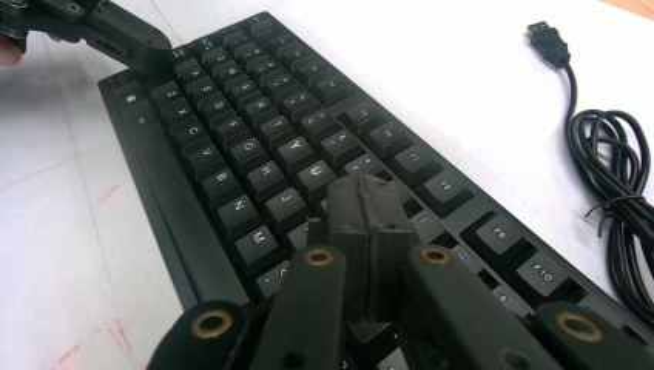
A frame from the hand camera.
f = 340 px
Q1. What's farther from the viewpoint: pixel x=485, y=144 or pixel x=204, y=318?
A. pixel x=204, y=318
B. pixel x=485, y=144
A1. B. pixel x=485, y=144

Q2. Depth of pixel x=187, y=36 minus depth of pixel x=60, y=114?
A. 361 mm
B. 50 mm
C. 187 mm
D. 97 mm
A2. B. 50 mm

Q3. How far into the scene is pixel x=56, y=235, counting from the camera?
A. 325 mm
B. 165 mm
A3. B. 165 mm

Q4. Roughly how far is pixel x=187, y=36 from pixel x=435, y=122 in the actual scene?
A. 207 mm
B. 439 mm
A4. A. 207 mm

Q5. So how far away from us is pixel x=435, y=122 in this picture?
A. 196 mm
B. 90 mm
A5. A. 196 mm

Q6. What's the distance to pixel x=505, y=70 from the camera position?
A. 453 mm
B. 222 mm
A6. B. 222 mm

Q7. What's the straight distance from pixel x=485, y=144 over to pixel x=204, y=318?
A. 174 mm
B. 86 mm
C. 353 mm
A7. A. 174 mm

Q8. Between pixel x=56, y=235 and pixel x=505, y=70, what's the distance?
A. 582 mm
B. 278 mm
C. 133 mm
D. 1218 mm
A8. B. 278 mm

